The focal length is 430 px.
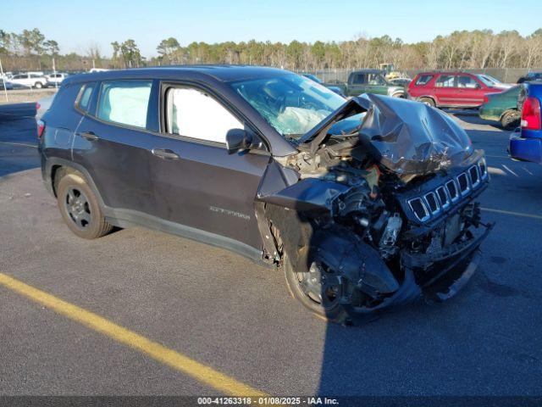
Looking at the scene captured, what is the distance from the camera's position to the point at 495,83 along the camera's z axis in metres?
18.1

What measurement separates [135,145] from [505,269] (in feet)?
12.0

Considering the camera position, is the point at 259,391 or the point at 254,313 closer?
the point at 259,391

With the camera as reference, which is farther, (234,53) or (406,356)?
(234,53)

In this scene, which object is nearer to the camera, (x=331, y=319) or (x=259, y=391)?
(x=259, y=391)

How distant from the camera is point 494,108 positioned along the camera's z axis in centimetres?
1375

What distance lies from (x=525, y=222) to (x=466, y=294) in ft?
7.34

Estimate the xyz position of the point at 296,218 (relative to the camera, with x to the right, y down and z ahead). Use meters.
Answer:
(0.18, 0.11, 3.08)

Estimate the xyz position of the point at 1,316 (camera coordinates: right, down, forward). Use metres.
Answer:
(-2.16, 0.91, 3.46)

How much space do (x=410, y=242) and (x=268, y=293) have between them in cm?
132

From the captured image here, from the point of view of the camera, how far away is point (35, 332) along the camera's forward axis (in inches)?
128

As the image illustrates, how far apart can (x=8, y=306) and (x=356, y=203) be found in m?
2.98

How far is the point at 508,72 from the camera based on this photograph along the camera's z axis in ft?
118

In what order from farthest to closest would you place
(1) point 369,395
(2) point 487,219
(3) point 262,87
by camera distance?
(2) point 487,219, (3) point 262,87, (1) point 369,395

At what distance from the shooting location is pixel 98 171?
442 cm

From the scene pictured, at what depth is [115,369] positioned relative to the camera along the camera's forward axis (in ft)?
9.31

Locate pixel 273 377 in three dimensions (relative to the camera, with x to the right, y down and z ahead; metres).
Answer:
(0.01, 1.10, 2.74)

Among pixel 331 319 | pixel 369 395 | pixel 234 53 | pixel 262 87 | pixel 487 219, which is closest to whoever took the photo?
pixel 369 395

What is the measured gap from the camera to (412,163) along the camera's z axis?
10.1 ft

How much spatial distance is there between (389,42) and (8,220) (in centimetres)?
7442

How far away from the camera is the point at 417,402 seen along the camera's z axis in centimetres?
250

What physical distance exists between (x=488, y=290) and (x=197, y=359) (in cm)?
250

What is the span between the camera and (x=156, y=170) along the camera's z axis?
393 cm
